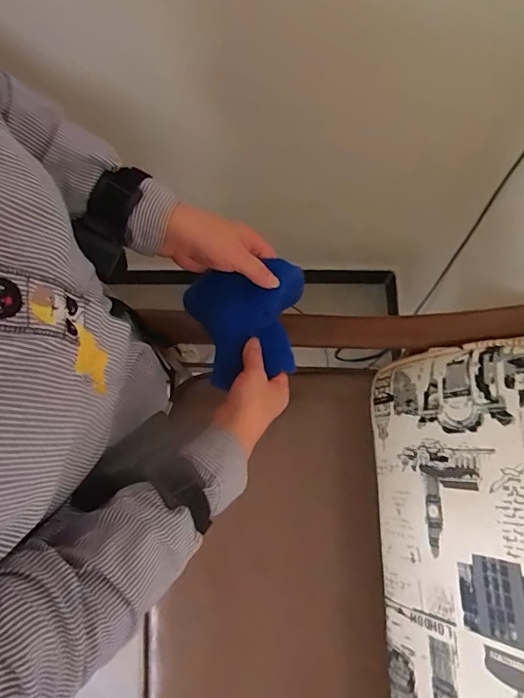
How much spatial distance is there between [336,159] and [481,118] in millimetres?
287

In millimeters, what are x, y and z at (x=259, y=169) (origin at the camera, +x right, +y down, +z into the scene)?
(-6, -373, 976)

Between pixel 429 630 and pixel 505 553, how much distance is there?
0.17 meters

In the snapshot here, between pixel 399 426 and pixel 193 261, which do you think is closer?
pixel 193 261

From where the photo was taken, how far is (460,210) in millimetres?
848

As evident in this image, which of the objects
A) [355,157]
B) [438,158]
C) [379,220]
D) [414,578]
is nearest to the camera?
[414,578]

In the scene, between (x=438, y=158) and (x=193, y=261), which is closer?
(x=193, y=261)

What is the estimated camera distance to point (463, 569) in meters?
0.56

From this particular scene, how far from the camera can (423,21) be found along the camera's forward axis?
0.55m

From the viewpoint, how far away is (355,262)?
1136 mm

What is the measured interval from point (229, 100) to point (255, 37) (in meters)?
0.15

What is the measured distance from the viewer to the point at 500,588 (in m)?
0.52

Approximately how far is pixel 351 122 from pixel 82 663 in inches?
31.93

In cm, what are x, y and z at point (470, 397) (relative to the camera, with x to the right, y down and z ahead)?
(25.5, 5.9, 57.4)

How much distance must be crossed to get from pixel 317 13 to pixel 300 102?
0.573 ft

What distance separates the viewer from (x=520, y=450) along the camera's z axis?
1.673ft

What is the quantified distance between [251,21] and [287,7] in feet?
0.23

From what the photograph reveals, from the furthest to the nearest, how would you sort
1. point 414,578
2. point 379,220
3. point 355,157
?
point 379,220 → point 355,157 → point 414,578

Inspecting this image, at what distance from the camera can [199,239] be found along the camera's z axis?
426 millimetres

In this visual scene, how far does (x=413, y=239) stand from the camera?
0.97 metres

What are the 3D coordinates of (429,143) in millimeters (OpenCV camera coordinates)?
(268, -330, 755)

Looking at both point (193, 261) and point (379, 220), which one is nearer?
point (193, 261)

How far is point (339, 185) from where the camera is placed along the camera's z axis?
93.9cm
